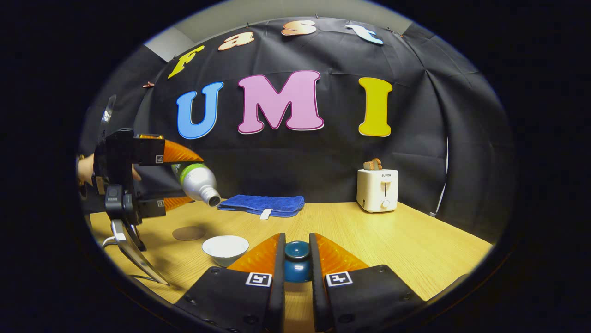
| the spot at column 237, row 138-the white toaster seen at column 377, row 189 closer to camera | The white toaster seen at column 377, row 189 |
| the dark blue teacup lid seen at column 297, row 263 observed depth | 0.094 m |
| lens-to-spot at column 236, row 74 distance | 0.570 m |
| depth offset the folded blue towel seen at column 263, row 204 relative to the round brown coaster seen at column 188, row 232 | 0.312 m |
